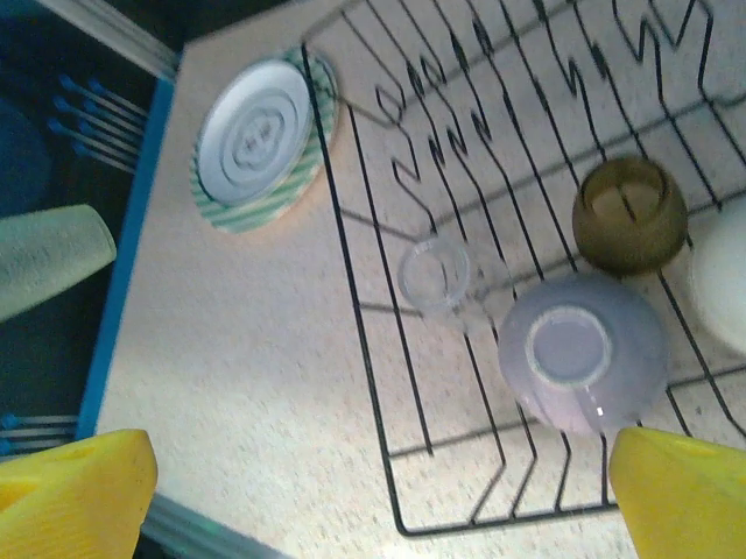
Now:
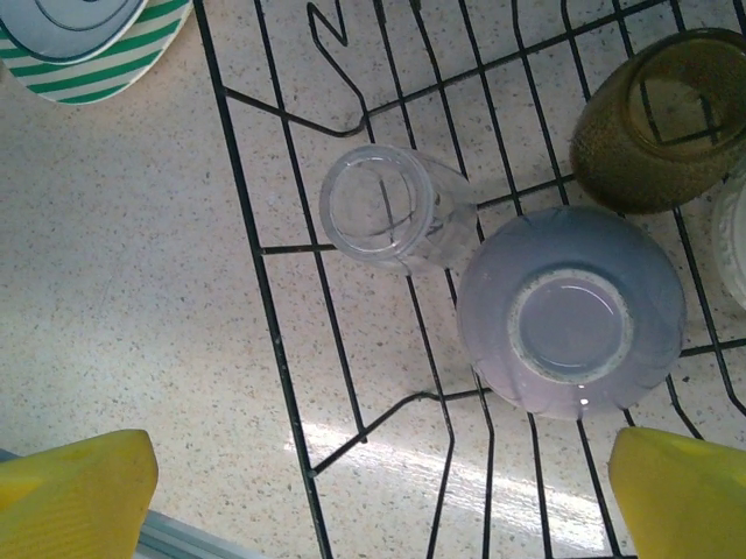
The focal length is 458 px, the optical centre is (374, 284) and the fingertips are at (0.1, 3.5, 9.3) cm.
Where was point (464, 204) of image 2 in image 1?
[502, 278]
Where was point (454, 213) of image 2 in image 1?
[494, 284]
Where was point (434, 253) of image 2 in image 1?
[479, 309]
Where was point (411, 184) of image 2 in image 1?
[457, 259]
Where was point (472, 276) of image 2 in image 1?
[505, 323]
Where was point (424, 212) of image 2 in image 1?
[464, 272]
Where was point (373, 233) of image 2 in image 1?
[433, 293]
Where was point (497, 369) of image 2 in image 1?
[523, 386]
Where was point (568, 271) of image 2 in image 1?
[562, 309]
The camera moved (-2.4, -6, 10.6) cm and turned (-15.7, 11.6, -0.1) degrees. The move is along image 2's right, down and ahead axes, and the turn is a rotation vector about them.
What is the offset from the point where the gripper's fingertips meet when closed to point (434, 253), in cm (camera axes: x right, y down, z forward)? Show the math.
In image 1: (479, 309)
Lens distortion: small
Corrected for the turn = (479, 309) rotated by (15.7, -11.6, 0.1) degrees = (385, 182)
Parallax in y = 182 - 253 = -71 px
Pixels from centre = 182 - 284 = -102 px
Depth = (focal length × move down - pixels from centre × move ahead) / parallax = (458 × (-6) - (-102) × 10.6) / (-71) = (-2748 - (-1081.2)) / (-71) = -1666.8 / (-71) = 23.5 cm
Right of the camera = (x - centre x) × depth / focal length = (434 - 374) × 23.5 / 458 = 3.1 cm
Down from the camera = (y - centre y) × depth / focal length = (253 - 284) × 23.5 / 458 = -1.6 cm
From the fingertips = (right, down, depth) - fingertips = (3.1, -1.6, 23.5) - (0.1, 3.5, 9.3) = (3.0, -5.1, 14.2) cm
Is that point where the fingertips would close? no
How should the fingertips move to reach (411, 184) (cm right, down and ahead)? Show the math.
In image 1: (457, 259)
Lens distortion: small
Corrected for the turn = (457, 259) rotated by (15.7, -11.6, 0.1) degrees = (365, 129)
Parallax in y = 129 - 184 = -55 px
Pixels from centre = 129 - 284 = -155 px
Depth = (focal length × move down - pixels from centre × move ahead) / parallax = (458 × (-6) - (-155) × 10.6) / (-55) = (-2748 - (-1643)) / (-55) = -1105 / (-55) = 20.1 cm
Right of the camera = (x - centre x) × depth / focal length = (411 - 374) × 20.1 / 458 = 1.6 cm
Down from the camera = (y - centre y) × depth / focal length = (184 - 284) × 20.1 / 458 = -4.4 cm
From the fingertips = (right, down, depth) - fingertips = (1.6, -4.4, 20.1) - (0.1, 3.5, 9.3) = (1.5, -7.9, 10.8) cm
Is that point where the fingertips would close? no
